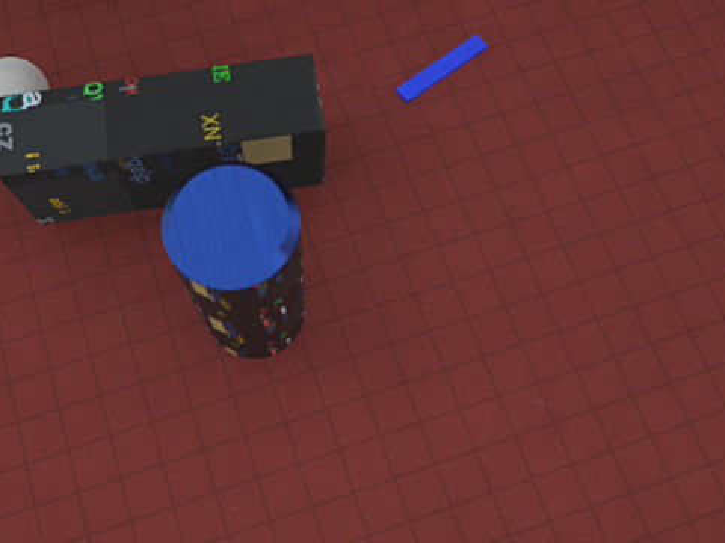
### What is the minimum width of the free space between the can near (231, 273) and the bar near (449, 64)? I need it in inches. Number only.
5.0

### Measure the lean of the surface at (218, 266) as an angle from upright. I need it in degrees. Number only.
89

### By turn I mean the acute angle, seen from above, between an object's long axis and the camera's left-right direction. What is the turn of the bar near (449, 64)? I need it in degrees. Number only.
38

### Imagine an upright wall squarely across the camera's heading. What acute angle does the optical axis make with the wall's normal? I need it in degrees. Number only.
72

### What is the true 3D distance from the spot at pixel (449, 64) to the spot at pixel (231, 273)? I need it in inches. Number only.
9.6

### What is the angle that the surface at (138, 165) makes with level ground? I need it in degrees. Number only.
90

